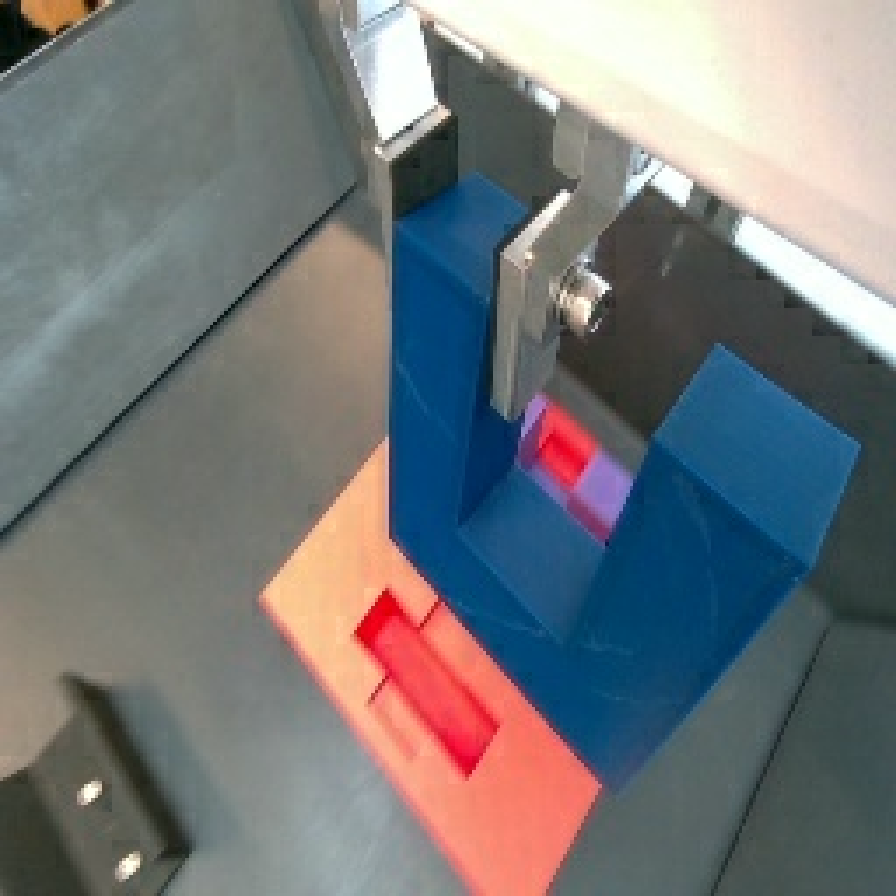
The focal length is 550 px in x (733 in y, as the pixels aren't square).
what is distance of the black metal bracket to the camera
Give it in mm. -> 377 mm
